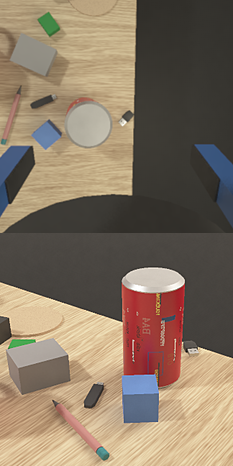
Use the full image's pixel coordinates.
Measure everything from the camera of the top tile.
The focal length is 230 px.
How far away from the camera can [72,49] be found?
41.6 cm

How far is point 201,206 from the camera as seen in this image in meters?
1.331

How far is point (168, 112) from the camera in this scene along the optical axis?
1225 mm

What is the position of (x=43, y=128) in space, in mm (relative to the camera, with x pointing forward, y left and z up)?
(390, 122, -21)

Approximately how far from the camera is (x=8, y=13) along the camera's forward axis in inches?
15.38

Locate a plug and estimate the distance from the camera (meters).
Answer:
[43, 101], 0.413 meters

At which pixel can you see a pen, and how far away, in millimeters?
(11, 116), 404 millimeters

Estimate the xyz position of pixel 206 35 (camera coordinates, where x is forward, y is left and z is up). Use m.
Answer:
(1.212, -0.468, 0.419)

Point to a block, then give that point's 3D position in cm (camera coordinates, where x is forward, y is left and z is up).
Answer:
(33, 55), at (37.3, 13.2, 9.8)

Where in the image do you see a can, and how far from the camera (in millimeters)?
[88, 123], 315 millimeters

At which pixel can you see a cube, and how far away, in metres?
[47,134], 0.392 metres

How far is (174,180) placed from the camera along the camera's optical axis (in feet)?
4.200

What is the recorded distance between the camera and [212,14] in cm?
120.4

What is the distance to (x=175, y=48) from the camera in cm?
118.9

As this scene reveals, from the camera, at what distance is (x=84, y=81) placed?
0.427 metres
